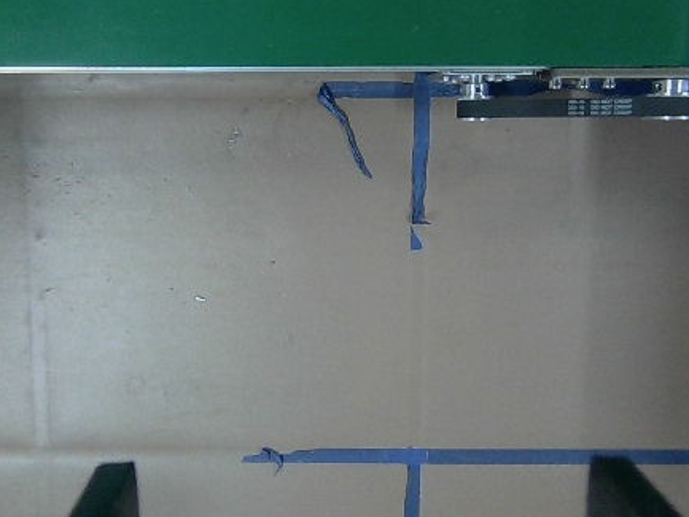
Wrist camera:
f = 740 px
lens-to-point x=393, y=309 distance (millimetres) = 486
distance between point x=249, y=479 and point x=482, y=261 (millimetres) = 212
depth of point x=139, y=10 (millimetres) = 380
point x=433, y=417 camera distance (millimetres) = 500
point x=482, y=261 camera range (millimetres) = 483
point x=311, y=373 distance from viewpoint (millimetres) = 491
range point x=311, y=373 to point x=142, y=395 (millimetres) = 113
